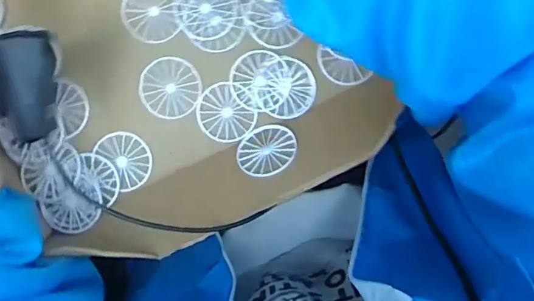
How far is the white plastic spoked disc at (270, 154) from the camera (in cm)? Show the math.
Edges: (236, 150), (297, 150)
Physical size ≈ 5.0 cm
Size in the image = 297 − 236 = 61 px
Focal length ≈ 480 px
Distance = focal length × physical size ÷ size in the image = 480 × 5.0 ÷ 61 = 39.3 cm
